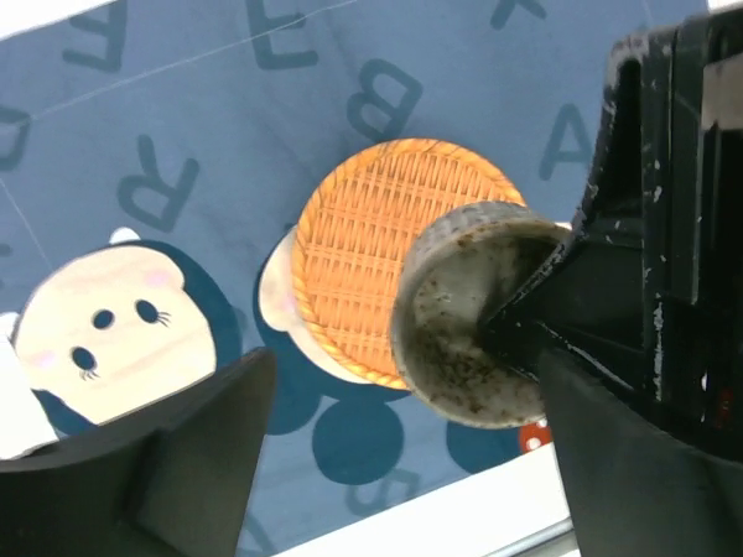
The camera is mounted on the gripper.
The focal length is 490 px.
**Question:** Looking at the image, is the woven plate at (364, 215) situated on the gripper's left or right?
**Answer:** left

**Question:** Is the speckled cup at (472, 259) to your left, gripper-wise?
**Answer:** No

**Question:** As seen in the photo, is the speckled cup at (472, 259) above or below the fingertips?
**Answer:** Above

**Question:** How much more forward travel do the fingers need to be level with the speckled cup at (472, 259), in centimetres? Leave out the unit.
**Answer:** 1.8

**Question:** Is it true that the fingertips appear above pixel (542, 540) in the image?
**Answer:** Yes

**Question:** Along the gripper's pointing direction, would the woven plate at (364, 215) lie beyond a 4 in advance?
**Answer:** Yes

